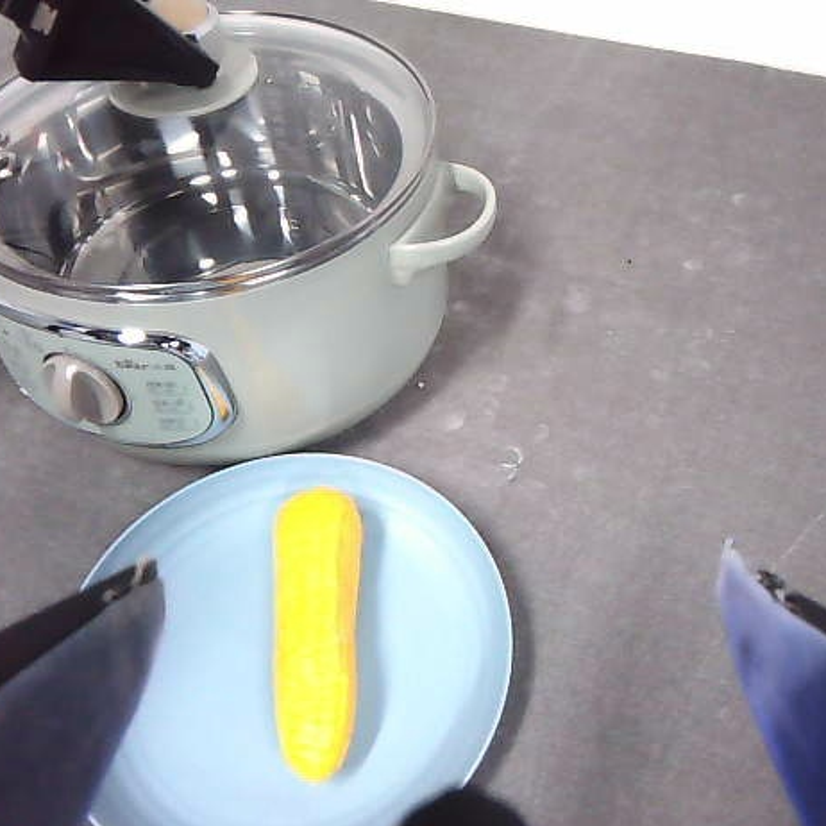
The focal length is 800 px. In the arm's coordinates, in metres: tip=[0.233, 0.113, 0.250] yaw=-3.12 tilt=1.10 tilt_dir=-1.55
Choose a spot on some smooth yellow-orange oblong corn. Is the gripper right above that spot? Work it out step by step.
Smooth yellow-orange oblong corn: at (317, 633)
Going straight down, the gripper lands: below the image
Offset right in the image ~ -0.052 m
Offset up in the image ~ 0.090 m
Image right, in the arm's axes = (cos(yaw), sin(yaw)) = (cos(-3.12), sin(-3.12)) = (-1.000, -0.022)
Image up, in the arm's axes = (-sin(yaw), cos(yaw)) = (0.022, -1.000)
Move = offset right * image right + offset up * image up = -0.052 * (-1.000, -0.022) + 0.090 * (0.022, -1.000) = (0.054, -0.089) m
New position = tip + move = (0.233, 0.113) + (0.054, -0.089) = (0.287, 0.024) m
Distance to move = sqrt(0.054**2 + (-0.089)**2) = 0.104 m
Lined up (within 0.02 m)? 0.104 >= 0.02, so no
